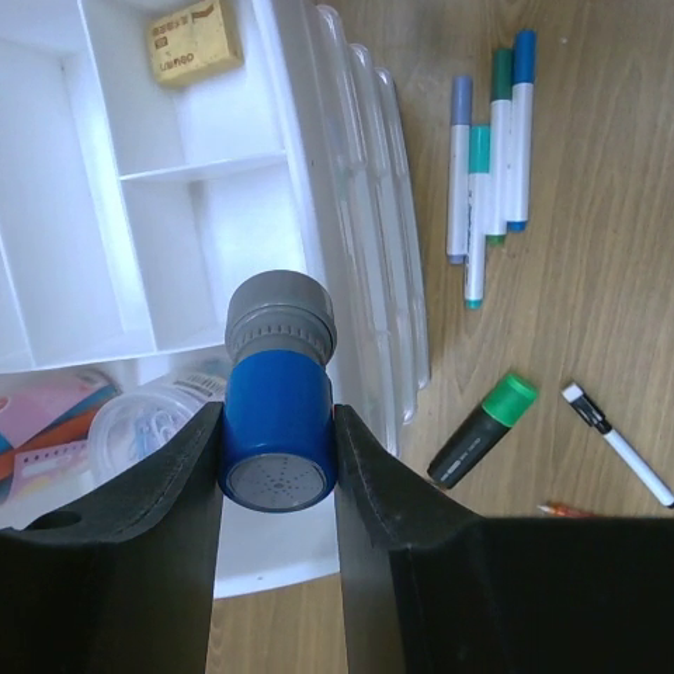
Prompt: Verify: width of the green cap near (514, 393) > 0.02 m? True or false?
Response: true

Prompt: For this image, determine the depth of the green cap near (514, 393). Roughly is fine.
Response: 39 cm

